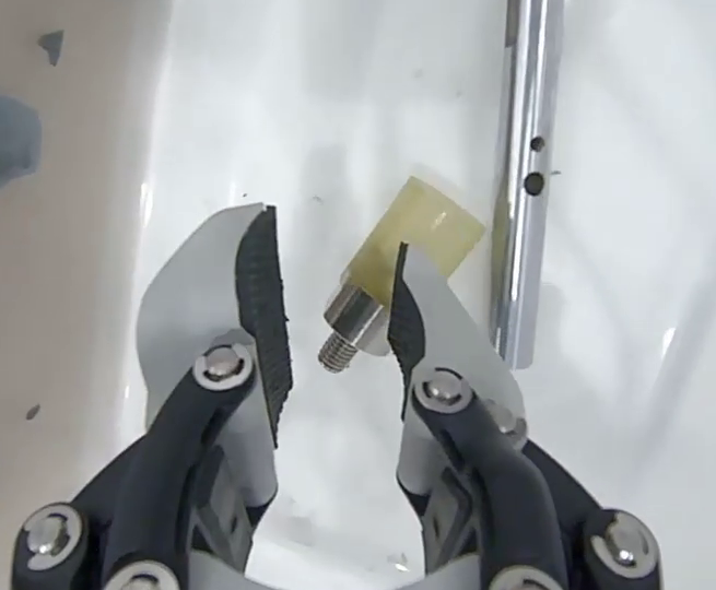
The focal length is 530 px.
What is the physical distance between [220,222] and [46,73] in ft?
0.22

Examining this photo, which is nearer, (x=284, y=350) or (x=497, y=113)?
(x=284, y=350)

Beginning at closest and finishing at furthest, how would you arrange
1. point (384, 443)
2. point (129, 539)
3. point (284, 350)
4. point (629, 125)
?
point (129, 539) < point (284, 350) < point (629, 125) < point (384, 443)

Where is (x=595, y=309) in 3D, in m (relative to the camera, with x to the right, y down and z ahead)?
(0.068, 0.004, 0.153)

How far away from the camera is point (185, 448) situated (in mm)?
79

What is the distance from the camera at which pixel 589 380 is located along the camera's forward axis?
15.8 cm

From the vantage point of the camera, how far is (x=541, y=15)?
13.2 cm

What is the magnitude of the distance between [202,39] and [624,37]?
4.76 inches

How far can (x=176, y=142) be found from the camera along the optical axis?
165 mm

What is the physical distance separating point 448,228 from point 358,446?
0.08 meters

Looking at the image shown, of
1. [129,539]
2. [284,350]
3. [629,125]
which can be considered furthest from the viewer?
[629,125]

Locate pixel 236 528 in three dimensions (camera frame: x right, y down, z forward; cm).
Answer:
(-2.1, 4.0, 9.0)

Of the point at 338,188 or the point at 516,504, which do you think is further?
the point at 338,188

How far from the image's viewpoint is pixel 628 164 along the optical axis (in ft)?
0.47

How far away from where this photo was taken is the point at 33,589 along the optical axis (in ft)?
0.21

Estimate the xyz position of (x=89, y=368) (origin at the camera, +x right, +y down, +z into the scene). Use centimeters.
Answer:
(-9.7, 2.7, 18.5)

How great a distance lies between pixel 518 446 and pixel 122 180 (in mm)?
144

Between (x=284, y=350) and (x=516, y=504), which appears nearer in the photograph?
(x=516, y=504)

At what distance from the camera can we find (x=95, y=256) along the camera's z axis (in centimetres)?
16.8

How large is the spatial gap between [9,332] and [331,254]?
96 millimetres

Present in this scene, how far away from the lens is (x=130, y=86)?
0.15 meters

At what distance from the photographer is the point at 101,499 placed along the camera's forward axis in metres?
0.08

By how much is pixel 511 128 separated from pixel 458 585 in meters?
0.11
